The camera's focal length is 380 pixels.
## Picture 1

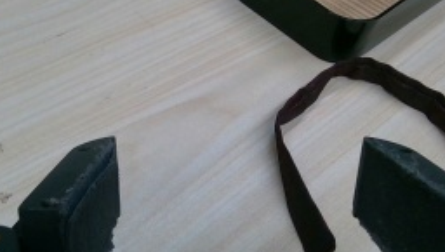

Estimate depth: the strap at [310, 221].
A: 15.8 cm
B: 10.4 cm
A: 15.8 cm
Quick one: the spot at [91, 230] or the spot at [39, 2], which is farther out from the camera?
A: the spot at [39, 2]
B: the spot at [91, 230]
A: the spot at [39, 2]
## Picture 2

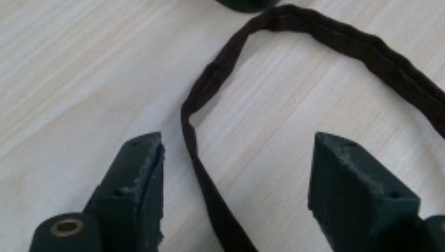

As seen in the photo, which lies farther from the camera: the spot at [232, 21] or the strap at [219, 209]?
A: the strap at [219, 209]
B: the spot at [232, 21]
B: the spot at [232, 21]
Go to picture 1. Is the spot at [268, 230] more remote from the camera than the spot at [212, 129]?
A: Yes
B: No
B: No
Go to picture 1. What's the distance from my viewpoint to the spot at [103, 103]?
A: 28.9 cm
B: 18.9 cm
B: 18.9 cm
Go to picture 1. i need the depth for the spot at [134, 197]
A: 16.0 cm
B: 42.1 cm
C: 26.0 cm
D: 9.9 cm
A: 16.0 cm
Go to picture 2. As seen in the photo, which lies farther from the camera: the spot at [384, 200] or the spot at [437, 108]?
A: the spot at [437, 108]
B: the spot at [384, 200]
A: the spot at [437, 108]
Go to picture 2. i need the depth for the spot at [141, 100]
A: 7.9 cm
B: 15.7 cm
B: 15.7 cm
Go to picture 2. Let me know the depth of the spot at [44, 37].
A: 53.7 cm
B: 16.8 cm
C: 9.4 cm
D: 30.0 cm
B: 16.8 cm
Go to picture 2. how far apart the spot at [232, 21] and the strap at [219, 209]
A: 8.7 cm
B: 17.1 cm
A: 8.7 cm
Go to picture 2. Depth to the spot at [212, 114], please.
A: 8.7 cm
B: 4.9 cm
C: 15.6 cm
C: 15.6 cm
